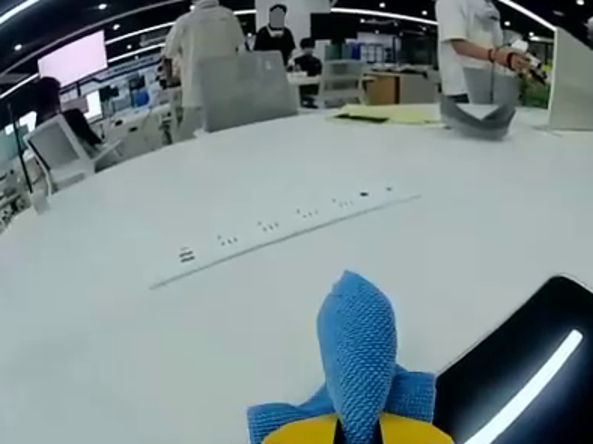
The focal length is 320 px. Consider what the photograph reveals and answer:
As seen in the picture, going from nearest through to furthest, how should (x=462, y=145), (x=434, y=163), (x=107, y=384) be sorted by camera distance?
(x=107, y=384) < (x=434, y=163) < (x=462, y=145)

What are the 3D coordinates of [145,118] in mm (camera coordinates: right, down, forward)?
(-1128, -794, 2086)

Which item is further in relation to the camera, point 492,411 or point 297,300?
point 297,300

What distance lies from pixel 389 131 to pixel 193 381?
0.603 metres

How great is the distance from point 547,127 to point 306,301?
1006 mm

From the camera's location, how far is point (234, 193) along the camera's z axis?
402 millimetres

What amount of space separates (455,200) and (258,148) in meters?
0.382

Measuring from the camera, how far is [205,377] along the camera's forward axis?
0.540ft

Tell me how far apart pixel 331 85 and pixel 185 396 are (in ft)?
9.633

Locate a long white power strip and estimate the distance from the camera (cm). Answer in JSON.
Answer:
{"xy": [279, 228], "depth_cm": 30.6}

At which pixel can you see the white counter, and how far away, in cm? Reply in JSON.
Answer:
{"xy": [121, 343], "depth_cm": 19.5}

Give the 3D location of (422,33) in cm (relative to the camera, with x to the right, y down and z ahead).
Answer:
(219.4, -377.4, 507.3)

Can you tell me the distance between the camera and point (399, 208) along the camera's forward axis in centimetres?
31.7

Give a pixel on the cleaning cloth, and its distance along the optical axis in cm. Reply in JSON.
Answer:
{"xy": [358, 358], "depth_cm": 9.8}

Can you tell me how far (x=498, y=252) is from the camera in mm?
233

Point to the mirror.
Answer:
[587,419]

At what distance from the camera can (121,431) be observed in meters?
0.133

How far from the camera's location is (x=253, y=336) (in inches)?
7.44

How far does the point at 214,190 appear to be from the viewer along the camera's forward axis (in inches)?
16.68

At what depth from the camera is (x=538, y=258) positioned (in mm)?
218

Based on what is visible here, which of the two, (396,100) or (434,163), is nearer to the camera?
(434,163)
